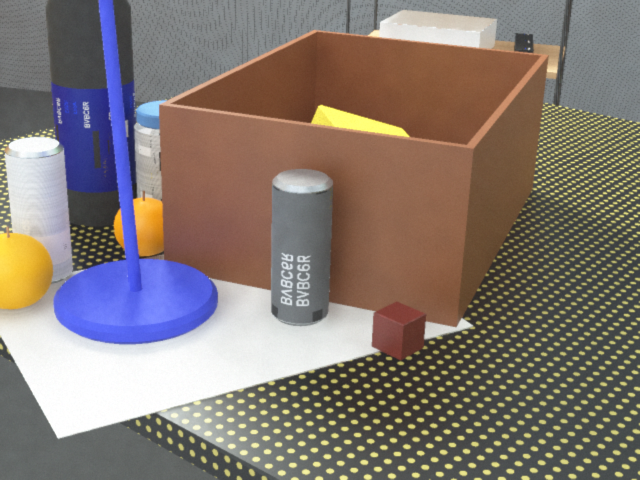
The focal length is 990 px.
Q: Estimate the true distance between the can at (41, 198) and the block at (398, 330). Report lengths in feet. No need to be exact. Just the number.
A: 1
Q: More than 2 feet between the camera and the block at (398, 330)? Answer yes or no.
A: yes
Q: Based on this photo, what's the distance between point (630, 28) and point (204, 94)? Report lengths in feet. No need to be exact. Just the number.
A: 10
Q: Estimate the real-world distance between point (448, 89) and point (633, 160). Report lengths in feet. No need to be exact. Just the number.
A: 1
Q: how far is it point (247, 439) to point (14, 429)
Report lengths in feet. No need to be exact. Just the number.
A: 5
